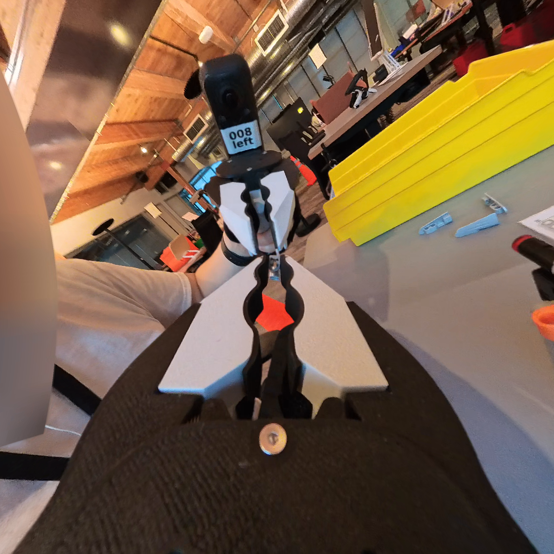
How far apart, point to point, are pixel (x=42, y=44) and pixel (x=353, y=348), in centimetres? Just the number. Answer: 381.2
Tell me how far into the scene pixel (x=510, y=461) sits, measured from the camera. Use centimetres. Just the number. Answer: 12.9
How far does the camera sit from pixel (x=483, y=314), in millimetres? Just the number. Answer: 194
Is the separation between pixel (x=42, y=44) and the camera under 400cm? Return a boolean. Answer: True
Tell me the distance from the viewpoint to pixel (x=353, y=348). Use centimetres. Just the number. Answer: 7.5
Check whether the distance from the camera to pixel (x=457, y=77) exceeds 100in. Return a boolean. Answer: True
